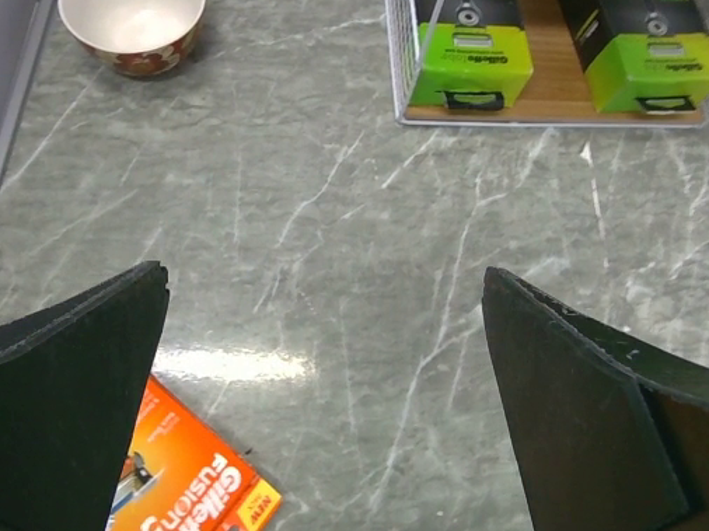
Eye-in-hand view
The camera depth at the orange pack is 34.8 centimeters.
The left/right displacement of the orange pack relative to the tool tip is 9.5 centimeters left.
